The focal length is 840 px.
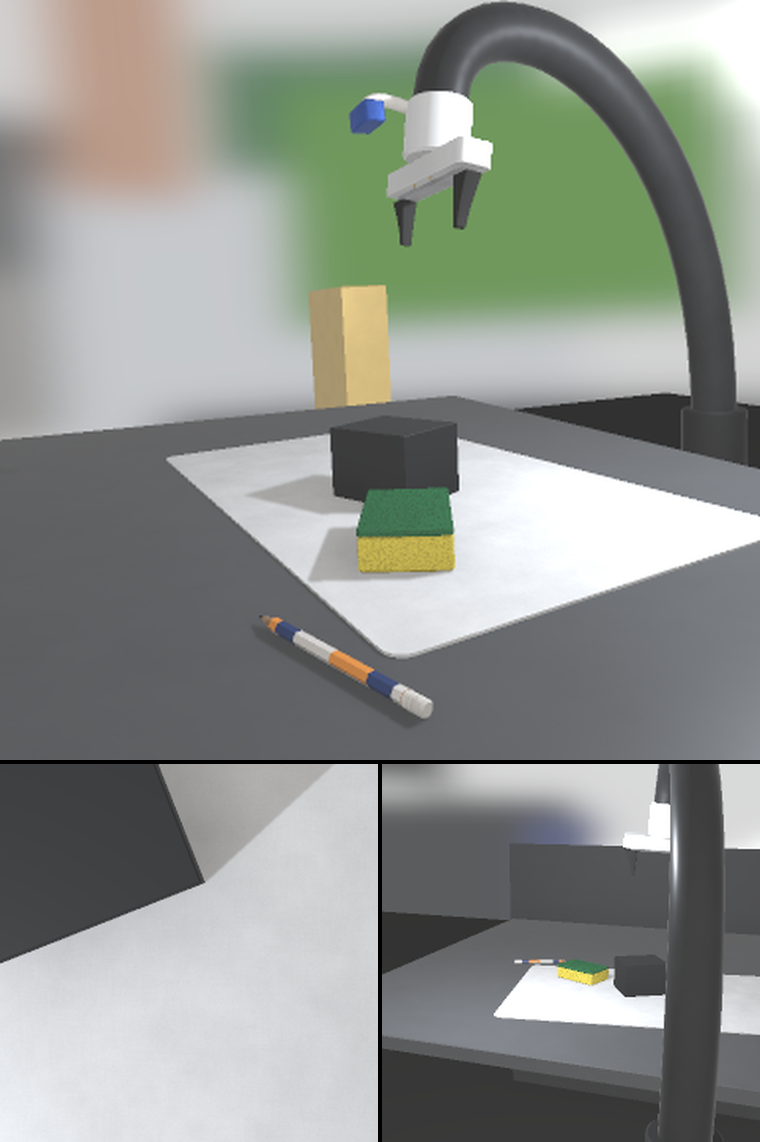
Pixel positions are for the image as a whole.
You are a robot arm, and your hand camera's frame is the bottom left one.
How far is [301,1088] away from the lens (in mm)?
392

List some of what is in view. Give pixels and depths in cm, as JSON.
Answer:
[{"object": "box", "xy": [42, 826], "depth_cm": 31.4}]

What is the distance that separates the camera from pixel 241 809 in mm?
383

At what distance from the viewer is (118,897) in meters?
0.32

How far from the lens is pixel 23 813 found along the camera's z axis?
0.31 metres
